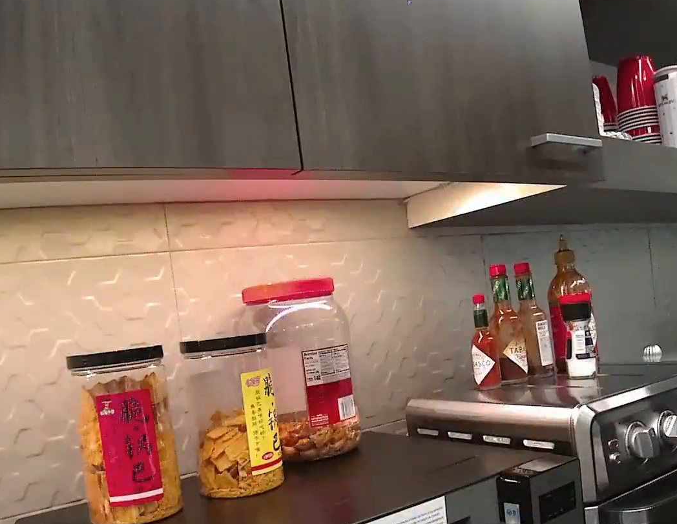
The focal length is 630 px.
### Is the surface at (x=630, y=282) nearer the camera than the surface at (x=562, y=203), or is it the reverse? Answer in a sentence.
Looking at the surface at (x=630, y=282) and the surface at (x=562, y=203), what sits nearer the lens is the surface at (x=562, y=203).

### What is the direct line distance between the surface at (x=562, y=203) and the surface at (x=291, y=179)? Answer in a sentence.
From the surface at (x=562, y=203) to the surface at (x=291, y=179) it is 55.6 centimetres.

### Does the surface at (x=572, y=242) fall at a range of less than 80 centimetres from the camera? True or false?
false

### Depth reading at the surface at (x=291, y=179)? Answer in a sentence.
The distance between the camera and the surface at (x=291, y=179) comes out to 61.5 centimetres.

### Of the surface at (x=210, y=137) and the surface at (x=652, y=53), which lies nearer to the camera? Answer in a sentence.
Checking the surface at (x=210, y=137) against the surface at (x=652, y=53), the one with less depth is the surface at (x=210, y=137).

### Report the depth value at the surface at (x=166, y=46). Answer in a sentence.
From the lens, the surface at (x=166, y=46) is about 48.6 centimetres away.

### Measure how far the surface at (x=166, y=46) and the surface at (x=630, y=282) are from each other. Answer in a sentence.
A string stretched from the surface at (x=166, y=46) to the surface at (x=630, y=282) would measure 130.9 centimetres.

